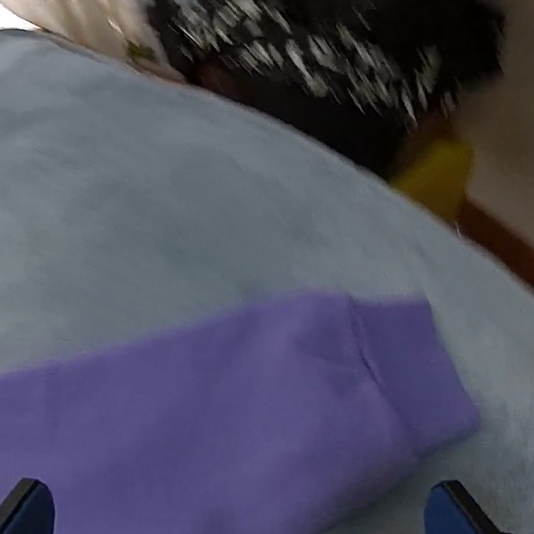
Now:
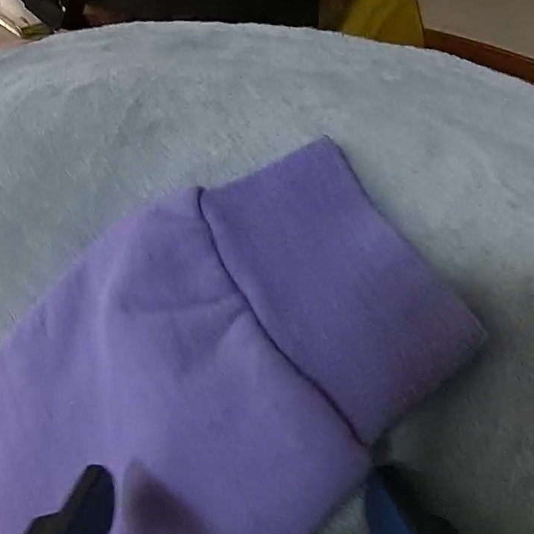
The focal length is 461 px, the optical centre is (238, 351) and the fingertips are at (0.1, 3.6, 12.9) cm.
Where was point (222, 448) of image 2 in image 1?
[351, 442]
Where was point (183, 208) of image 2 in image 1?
[340, 304]
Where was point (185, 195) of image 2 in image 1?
[340, 296]
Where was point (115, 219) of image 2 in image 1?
[278, 286]
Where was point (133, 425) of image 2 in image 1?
[296, 420]
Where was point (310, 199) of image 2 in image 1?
[412, 330]
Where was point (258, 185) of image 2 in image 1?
[385, 310]
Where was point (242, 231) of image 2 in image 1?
[375, 334]
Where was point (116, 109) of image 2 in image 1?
[289, 208]
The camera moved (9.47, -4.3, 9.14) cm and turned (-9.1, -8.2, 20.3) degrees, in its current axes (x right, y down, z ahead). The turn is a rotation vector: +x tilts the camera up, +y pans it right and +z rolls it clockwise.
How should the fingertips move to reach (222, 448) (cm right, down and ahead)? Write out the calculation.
Same point in image 1: (351, 442)
Lens distortion: small
Without the rotation = (351, 442) rotated by (9.1, 8.2, -20.3) degrees = (434, 314)
Shift in x = 434 - 222 = 212 px
Pixels from centre = 434 - 238 = 196 px
Depth = (focal length * move right - pixels from centre * move ahead) / shift = (461 * 9.47 - 196 * 9.14) / 212 = (4365.67 - 1791.44) / 212 = 2574.23 / 212 = 12.1 cm
Right of the camera = (x - centre x) * depth / focal length = (222 - 238) * 12.1 / 461 = -0.4 cm
Down from the camera = (y - centre y) * depth / focal length = (448 - 351) * 12.1 / 461 = 2.5 cm
Offset = (right, down, depth) - fingertips = (-0.4, 2.5, 12.1) - (0.1, 3.6, 12.9) = (-0.5, -1.1, -0.8) cm
Would closing now pinch that exact spot? maybe
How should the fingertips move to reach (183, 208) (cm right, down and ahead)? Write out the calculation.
Same point in image 1: (340, 304)
Lens distortion: small
Without the rotation = (340, 304) rotated by (9.1, 8.2, -20.3) degrees = (377, 178)
Shift in x = 377 - 183 = 194 px
Pixels from centre = 377 - 238 = 139 px
Depth = (focal length * move right - pixels from centre * move ahead) / shift = (461 * 9.47 - 139 * 9.14) / 194 = (4365.67 - 1270.46) / 194 = 3095.21 / 194 = 16.0 cm
Right of the camera ~ -2.0 cm
Down from the camera ~ -5.2 cm
Offset = (right, down, depth) - fingertips = (-2.0, -5.2, 16.0) - (0.1, 3.6, 12.9) = (-2.1, -8.8, 3.1) cm
Would closing now pinch that exact spot? no
